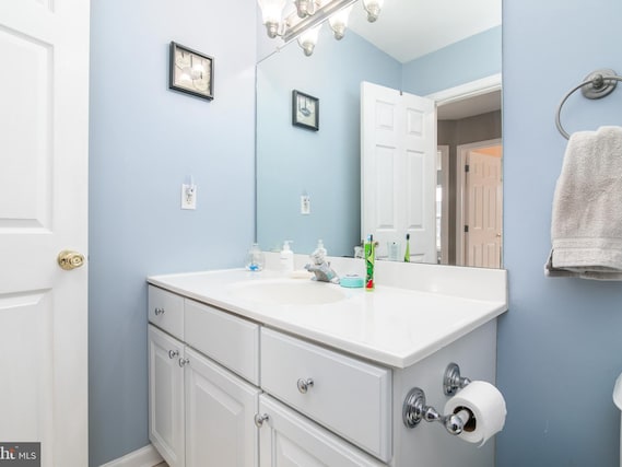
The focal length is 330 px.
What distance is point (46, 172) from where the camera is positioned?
1.10 m

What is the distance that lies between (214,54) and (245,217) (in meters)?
0.82

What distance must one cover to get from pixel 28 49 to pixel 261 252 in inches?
46.6

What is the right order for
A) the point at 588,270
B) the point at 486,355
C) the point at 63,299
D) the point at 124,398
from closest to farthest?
the point at 588,270 → the point at 486,355 → the point at 63,299 → the point at 124,398

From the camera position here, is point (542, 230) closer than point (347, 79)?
Yes

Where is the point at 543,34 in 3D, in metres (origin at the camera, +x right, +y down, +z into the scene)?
(0.65, -0.55, 0.92)

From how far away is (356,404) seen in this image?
2.14 ft

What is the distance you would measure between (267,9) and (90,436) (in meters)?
1.95

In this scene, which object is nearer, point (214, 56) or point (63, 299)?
point (63, 299)

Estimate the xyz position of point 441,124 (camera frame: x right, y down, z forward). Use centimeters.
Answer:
(45, -38, 116)

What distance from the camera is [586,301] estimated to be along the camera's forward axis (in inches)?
33.9

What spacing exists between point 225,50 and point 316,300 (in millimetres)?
1330

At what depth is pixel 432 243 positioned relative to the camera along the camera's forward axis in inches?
46.0

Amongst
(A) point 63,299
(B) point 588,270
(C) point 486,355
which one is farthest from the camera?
(A) point 63,299

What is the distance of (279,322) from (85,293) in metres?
0.80

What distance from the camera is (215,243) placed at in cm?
168

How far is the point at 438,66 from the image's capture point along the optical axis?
1.17 m

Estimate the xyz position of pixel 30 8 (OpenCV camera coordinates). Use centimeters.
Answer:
(-88, -70, 105)

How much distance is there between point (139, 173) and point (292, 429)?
1.18 metres

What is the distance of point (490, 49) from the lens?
1031 millimetres

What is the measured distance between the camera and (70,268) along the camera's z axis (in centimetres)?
112

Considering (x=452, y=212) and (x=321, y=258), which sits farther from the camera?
(x=321, y=258)

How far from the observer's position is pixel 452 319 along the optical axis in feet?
2.68
